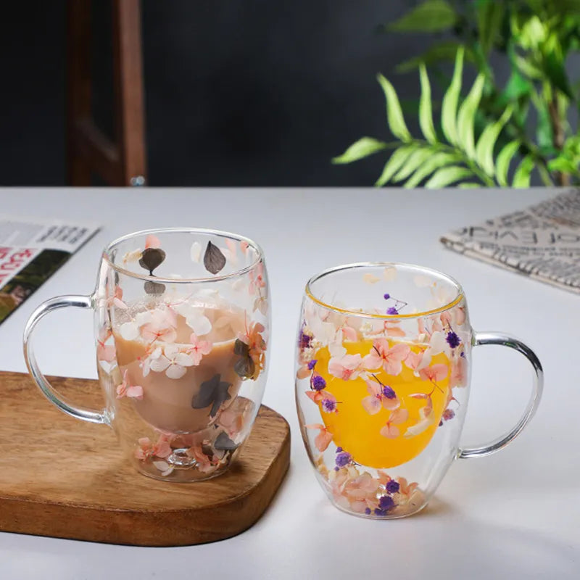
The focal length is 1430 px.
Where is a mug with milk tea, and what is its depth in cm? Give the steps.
Pixel: (174, 348)
Edge pixels: (170, 478), (180, 228)
Span in the image = sqrt((180 - 170)^2 + (478 - 228)^2) = 250 px
True span ≈ 12.2 cm
Depth = focal length * true span / span in the image = 1430 * 12.2 / 250 = 69.8 cm
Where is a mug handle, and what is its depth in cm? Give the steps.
Pixel: (35, 365)
Edge pixels: (46, 301), (68, 414)
Span in the image = sqrt((68 - 46)^2 + (414 - 301)^2) = 115 px
True span ≈ 5.8 cm
Depth = focal length * true span / span in the image = 1430 * 5.8 / 115 = 72.1 cm
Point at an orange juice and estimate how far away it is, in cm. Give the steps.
Pixel: (386, 423)
Edge pixels: (319, 406), (444, 409)
Span in the image = sqrt((444 - 319)^2 + (409 - 406)^2) = 125 px
True span ≈ 5.9 cm
Depth = focal length * true span / span in the image = 1430 * 5.9 / 125 = 67.5 cm
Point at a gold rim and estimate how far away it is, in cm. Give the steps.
Pixel: (383, 266)
Edge pixels: (304, 288), (464, 295)
Span in the image = sqrt((464 - 304)^2 + (295 - 288)^2) = 160 px
True span ≈ 7.6 cm
Depth = focal length * true span / span in the image = 1430 * 7.6 / 160 = 67.9 cm
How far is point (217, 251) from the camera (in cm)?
73.5
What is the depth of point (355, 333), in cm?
66.5
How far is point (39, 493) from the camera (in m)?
0.693
